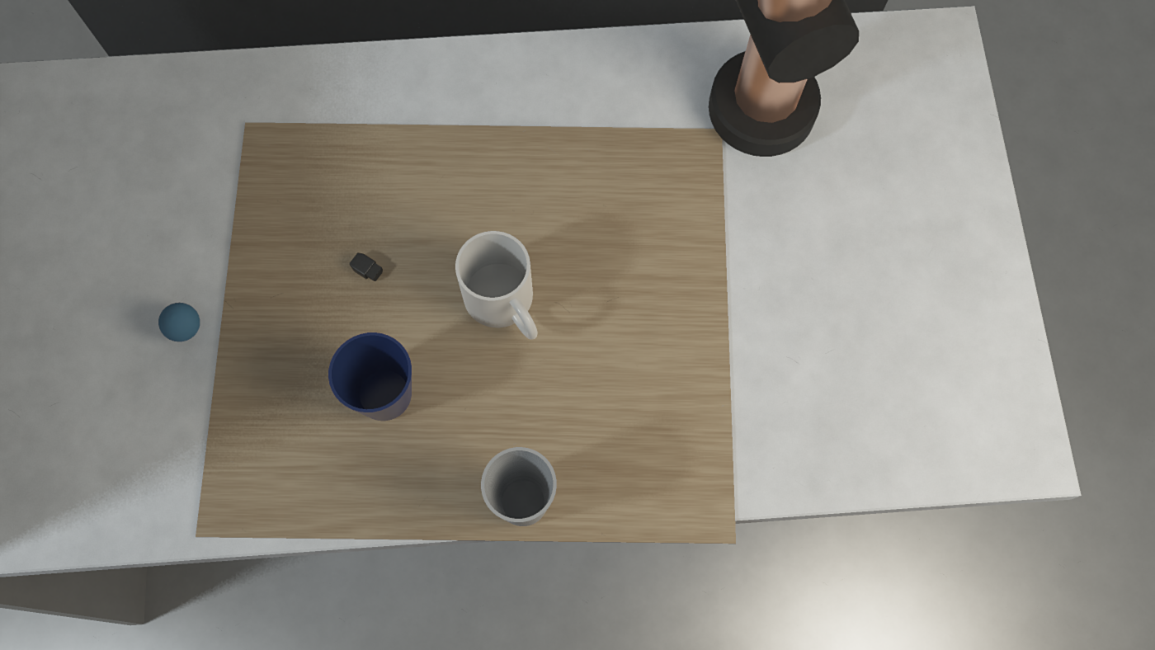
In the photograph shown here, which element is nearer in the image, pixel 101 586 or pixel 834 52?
pixel 834 52

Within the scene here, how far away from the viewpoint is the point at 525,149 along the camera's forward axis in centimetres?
118.4

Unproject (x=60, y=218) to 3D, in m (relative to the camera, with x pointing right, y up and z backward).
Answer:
(-0.549, 0.113, -1.157)

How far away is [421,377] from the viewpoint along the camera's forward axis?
1.102m

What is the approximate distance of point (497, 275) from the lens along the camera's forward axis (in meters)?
1.133

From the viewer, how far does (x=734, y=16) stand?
1.587 m

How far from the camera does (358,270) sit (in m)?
1.124

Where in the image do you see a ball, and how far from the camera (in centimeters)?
(179,322), 108.2 centimeters

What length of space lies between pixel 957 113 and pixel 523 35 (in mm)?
491

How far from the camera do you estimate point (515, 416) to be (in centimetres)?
109.0

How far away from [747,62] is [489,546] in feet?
2.859

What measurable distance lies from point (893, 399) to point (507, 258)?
0.417 meters

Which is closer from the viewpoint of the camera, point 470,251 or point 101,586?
point 470,251

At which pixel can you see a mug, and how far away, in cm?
[495, 276], 113.3 cm

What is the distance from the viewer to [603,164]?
3.868 ft

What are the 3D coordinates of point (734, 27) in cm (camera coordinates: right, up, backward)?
(17.8, 33.8, -123.7)

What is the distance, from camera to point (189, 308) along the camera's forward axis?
1093 mm

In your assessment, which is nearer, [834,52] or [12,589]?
[834,52]

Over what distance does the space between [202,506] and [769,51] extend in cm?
69.2
